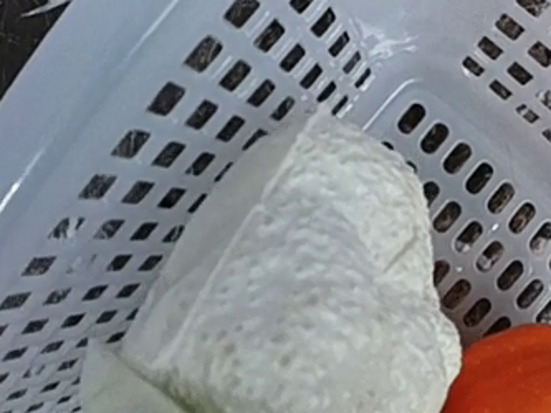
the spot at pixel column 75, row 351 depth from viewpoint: 0.15m
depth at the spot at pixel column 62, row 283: 0.12m
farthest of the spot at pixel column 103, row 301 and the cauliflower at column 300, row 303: the spot at pixel column 103, row 301
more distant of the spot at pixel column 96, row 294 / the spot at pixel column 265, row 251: the spot at pixel column 96, row 294
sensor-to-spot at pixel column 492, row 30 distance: 0.13m
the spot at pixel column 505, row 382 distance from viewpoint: 0.12m
